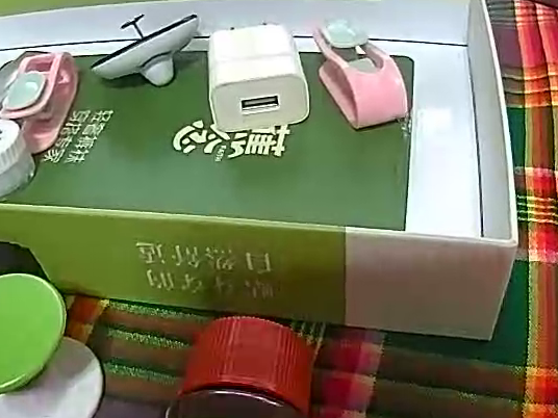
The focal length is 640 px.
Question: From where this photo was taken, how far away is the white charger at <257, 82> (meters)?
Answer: 0.203 meters

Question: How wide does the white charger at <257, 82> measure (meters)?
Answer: 0.031 meters

